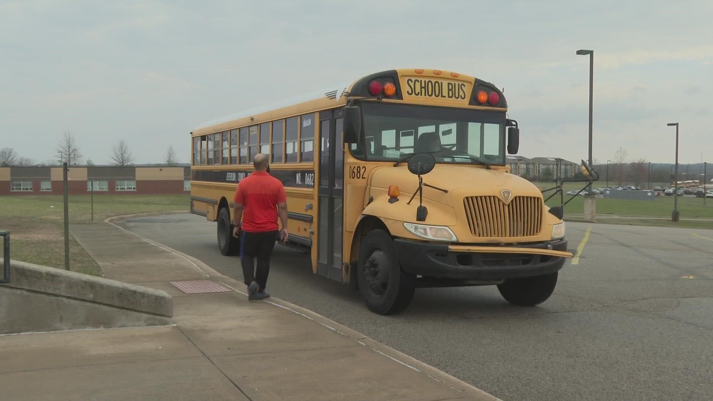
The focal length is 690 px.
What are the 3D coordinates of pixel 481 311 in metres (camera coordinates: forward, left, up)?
(8.08, -1.47, -1.31)

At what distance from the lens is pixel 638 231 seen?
22.0 meters

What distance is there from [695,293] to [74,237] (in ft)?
43.1

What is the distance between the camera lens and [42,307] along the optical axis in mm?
5914

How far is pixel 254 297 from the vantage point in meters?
7.82

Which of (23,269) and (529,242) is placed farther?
(529,242)

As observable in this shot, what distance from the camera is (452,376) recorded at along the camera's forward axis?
5164 millimetres

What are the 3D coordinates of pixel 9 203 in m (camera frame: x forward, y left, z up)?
(36.66, 18.48, -0.17)

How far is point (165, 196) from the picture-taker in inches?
2527

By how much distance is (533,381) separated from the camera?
17.3 feet

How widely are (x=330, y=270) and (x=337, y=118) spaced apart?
1926 millimetres

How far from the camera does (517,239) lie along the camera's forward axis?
719 cm

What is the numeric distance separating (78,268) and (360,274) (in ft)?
15.2

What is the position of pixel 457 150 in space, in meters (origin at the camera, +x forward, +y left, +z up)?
(8.50, -1.25, 0.62)

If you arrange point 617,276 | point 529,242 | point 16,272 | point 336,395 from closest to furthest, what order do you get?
point 336,395 → point 16,272 → point 529,242 → point 617,276

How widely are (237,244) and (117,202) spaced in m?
34.4

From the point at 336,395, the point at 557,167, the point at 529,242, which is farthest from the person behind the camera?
the point at 557,167

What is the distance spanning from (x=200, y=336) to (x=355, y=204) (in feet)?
9.33

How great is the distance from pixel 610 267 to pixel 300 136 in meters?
6.23

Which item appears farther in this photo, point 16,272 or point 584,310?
point 584,310

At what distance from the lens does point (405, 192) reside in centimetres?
752

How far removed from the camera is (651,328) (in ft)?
23.7

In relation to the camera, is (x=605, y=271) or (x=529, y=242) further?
(x=605, y=271)
